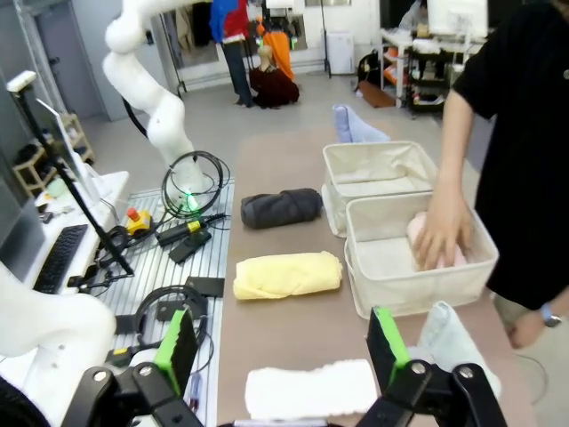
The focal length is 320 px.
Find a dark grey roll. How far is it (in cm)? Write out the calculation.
Position in the image: (291, 206)
Endpoints: (240, 214), (321, 202)
Span in the image = √((321 - 240)² + (214 - 202)²) = 82 px
Physical span ≈ 20.9 cm
Depth = focal length · physical span / span in the image = 320 · 20.9 / 82 = 81.6 cm
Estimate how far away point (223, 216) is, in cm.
111.6
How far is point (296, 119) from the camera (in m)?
3.224
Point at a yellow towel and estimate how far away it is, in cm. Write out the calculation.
Position in the image: (276, 276)
Endpoints: (235, 280), (340, 272)
Span in the image = √((340 - 235)² + (280 - 272)²) = 105 px
Physical span ≈ 22.0 cm
Depth = focal length · physical span / span in the image = 320 · 22.0 / 105 = 67.0 cm
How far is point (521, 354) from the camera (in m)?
1.238
